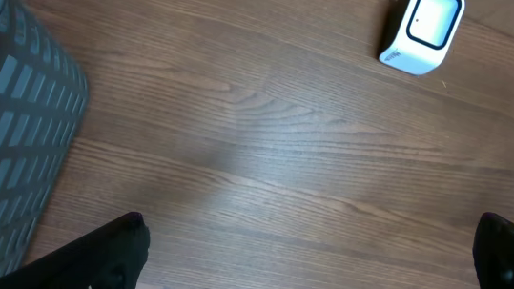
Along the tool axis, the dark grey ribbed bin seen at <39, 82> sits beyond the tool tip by 0.164 m.
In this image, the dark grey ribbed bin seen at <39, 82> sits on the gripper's left.
